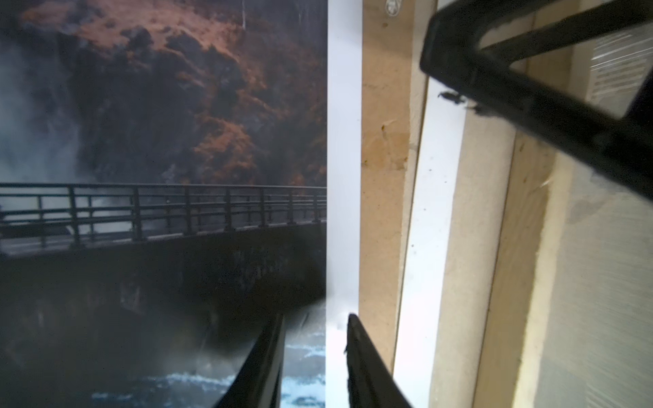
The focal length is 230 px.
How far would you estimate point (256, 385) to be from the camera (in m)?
0.061

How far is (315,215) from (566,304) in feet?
0.588

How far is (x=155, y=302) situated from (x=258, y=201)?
5.7 centimetres

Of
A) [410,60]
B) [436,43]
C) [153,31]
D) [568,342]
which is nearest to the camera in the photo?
[436,43]

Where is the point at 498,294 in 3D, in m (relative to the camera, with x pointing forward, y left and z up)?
(0.135, -0.110, -0.054)

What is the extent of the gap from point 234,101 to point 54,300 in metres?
0.101

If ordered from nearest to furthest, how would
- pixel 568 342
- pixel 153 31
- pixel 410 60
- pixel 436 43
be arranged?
pixel 436 43
pixel 153 31
pixel 410 60
pixel 568 342

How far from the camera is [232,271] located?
0.329 feet

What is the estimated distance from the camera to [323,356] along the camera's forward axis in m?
0.112

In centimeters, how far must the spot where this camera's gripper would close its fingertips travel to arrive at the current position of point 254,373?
3.4

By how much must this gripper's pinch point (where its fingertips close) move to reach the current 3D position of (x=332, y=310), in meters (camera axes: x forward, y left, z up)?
(0.017, -0.010, -0.001)

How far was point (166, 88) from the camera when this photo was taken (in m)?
0.090

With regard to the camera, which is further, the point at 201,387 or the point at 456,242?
the point at 456,242

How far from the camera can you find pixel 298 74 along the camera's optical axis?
0.101m

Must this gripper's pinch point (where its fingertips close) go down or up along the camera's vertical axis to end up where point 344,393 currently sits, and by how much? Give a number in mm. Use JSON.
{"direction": "down", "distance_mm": 42}

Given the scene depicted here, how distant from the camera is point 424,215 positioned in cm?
12.1

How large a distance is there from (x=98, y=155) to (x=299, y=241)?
8.5 centimetres

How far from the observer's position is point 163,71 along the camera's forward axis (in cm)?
9.0

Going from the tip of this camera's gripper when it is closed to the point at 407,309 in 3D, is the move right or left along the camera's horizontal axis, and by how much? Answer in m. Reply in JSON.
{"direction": "right", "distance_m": 0.051}

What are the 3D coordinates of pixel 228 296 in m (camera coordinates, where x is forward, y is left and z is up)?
(0.101, 0.038, -0.041)

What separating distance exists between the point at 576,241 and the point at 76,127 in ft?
0.887

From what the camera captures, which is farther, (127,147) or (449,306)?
(449,306)

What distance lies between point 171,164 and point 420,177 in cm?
11.6

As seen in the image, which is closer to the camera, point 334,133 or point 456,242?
point 334,133

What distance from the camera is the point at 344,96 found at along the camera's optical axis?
0.346 ft

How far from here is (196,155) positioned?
94mm

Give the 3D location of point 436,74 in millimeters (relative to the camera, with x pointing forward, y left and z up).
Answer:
(68, -36, 34)
